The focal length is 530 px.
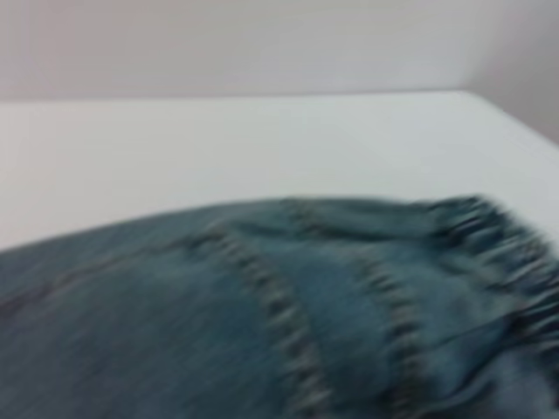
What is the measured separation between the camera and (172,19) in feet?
1.233

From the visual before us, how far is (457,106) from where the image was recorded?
57.2 cm

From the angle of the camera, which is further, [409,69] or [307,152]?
[409,69]

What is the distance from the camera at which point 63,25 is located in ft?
1.100

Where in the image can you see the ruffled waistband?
[502, 240]

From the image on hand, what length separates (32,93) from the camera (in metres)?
0.349

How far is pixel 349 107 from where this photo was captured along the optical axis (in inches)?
18.89

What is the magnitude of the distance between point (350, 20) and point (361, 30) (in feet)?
0.066

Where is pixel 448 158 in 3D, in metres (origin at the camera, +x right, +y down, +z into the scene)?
(0.149, -0.046, 0.455)

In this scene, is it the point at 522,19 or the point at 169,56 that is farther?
the point at 522,19

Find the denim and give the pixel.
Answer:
(263, 332)

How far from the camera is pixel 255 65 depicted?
0.448m

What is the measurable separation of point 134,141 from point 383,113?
251 mm

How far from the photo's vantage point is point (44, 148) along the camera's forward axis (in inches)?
12.00

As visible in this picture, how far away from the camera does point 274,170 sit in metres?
0.355

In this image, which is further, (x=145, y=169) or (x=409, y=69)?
(x=409, y=69)

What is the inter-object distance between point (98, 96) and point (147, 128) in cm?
5.3

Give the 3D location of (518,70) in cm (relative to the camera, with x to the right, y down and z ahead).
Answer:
(31.7, -18.4, 69.7)

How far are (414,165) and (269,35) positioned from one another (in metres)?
0.157
